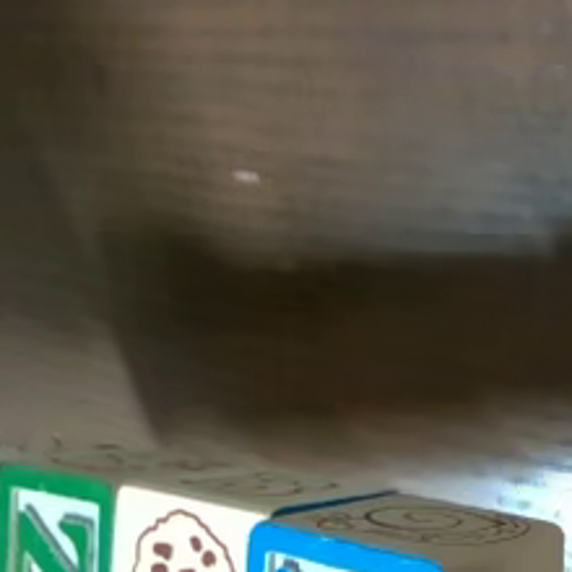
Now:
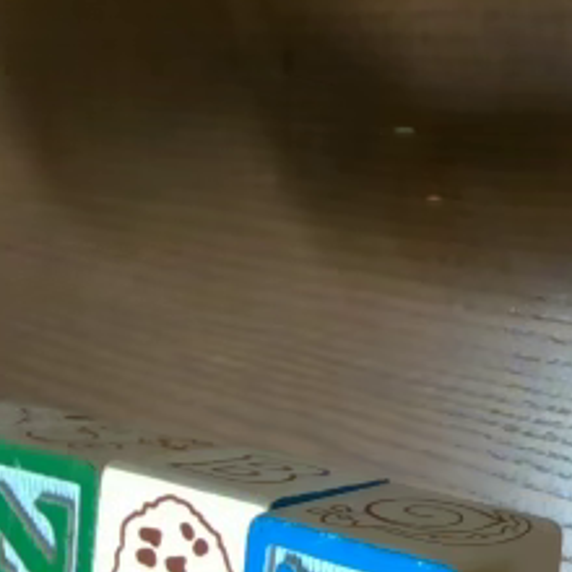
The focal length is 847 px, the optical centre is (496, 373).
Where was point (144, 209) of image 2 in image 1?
out of view
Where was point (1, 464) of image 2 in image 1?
moved
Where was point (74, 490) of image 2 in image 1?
moved
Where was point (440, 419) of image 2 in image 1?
hidden
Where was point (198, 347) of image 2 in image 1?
[34, 419]
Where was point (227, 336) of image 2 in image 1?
[64, 409]
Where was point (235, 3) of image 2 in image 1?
[32, 10]
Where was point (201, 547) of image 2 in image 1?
moved
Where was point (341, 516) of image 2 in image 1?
on the gripper
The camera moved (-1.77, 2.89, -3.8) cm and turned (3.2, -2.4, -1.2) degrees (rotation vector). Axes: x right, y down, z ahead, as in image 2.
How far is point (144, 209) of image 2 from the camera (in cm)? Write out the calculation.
Match in image 1: out of view, so can't triangulate
Depth ≈ 24.5 cm
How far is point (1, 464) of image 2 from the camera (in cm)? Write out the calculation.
Match in image 1: it moved, so can't triangulate
Depth ≈ 12.7 cm
